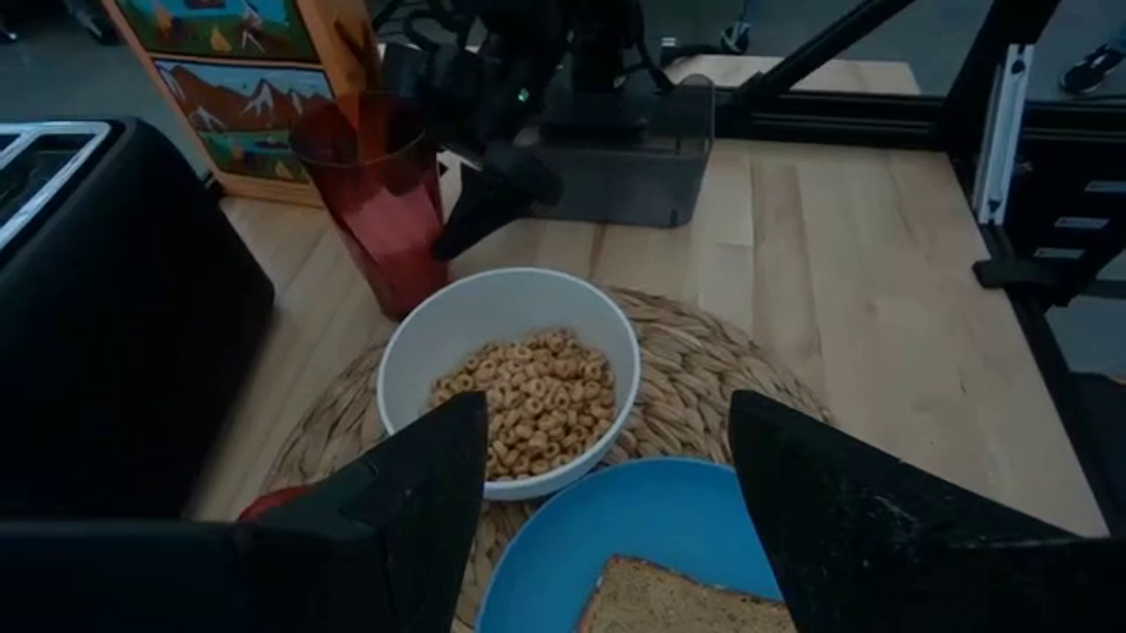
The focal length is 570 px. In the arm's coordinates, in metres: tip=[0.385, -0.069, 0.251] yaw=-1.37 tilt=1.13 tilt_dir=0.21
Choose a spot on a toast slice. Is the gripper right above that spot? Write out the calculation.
Toast slice: pixel (646, 600)
Where the gripper would land: below the image
Offset right in the image ≈ 0.029 m
Offset up in the image ≈ 0.047 m
Image right, in the arm's axes = (cos(yaw), sin(yaw)) = (cos(-1.37), sin(-1.37)) = (0.199, -0.980)
Image up, in the arm's axes = (-sin(yaw), cos(yaw)) = (0.980, 0.199)
Move = offset right * image right + offset up * image up = 0.029 * (0.199, -0.980) + 0.047 * (0.980, 0.199) = (0.052, -0.019) m
New position = tip + move = (0.385, -0.069) + (0.052, -0.019) = (0.437, -0.088) m
Distance to move = sqrt(0.052^2 + (-0.019)^2) = 0.055 m
Lined up (within 0.02 m)? 0.055 >= 0.02, so no
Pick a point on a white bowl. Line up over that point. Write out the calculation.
White bowl: pixel (505, 301)
Where the gripper would land: below the image
Offset right in the image ≈ -0.057 m
Offset up in the image ≈ 0.222 m
Image right, in the arm's axes = (cos(yaw), sin(yaw)) = (cos(-1.37), sin(-1.37)) = (0.199, -0.980)
Image up, in the arm's axes = (-sin(yaw), cos(yaw)) = (0.980, 0.199)
Move = offset right * image right + offset up * image up = -0.057 * (0.199, -0.980) + 0.222 * (0.980, 0.199) = (0.206, 0.100) m
New position = tip + move = (0.385, -0.069) + (0.206, 0.100) = (0.591, 0.031) m
Distance to move = sqrt(0.206^2 + 0.100^2) = 0.229 m
Lined up to begin with (within 0.02 m)? 0.229 >= 0.02, so no
